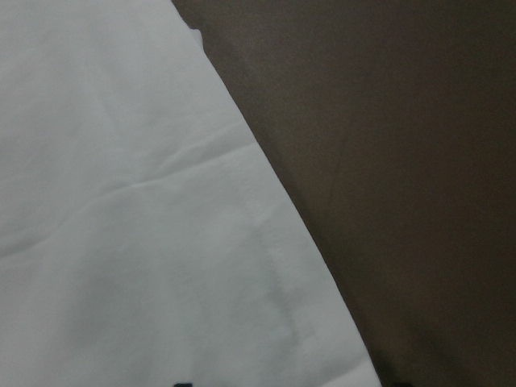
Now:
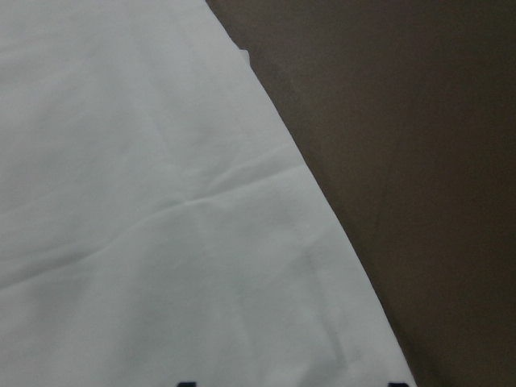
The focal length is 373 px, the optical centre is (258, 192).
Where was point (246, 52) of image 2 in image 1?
[198, 31]
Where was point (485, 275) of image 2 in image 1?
[438, 247]
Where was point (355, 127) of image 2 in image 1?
[309, 104]
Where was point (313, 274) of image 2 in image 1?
[263, 252]
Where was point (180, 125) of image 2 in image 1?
[130, 107]
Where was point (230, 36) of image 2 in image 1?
[184, 17]
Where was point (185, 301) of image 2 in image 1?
[132, 284]
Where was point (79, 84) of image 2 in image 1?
[30, 70]
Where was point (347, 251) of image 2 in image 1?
[298, 228]
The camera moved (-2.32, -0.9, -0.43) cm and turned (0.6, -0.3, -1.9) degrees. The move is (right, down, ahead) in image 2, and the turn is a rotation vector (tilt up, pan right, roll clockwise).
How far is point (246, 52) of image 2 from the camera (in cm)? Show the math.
In image 1: (198, 31)
Lens distortion: small
Corrected for the turn = (198, 31) rotated by (-0.6, 0.3, 1.9) degrees = (206, 34)
Shift in x = 206 − 246 = -40 px
Pixels from centre = 206 − 258 = -52 px
Depth = (focal length × move right − pixels from centre × move ahead) / shift = (373 × (-2.32) − (-52) × (-0.43)) / (-40) = (-865.36 − 22.36) / (-40) = -887.72 / (-40) = 22.2 cm
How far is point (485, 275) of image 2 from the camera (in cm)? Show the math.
In image 1: (438, 247)
Lens distortion: small
Corrected for the turn = (438, 247) rotated by (-0.6, 0.3, 1.9) degrees = (439, 257)
Shift in x = 439 − 485 = -46 px
Pixels from centre = 439 − 258 = 181 px
Depth = (focal length × move right − pixels from centre × move ahead) / shift = (373 × (-2.32) − 181 × (-0.43)) / (-46) = (-865.36 − (-77.83)) / (-46) = -787.53 / (-46) = 17.1 cm
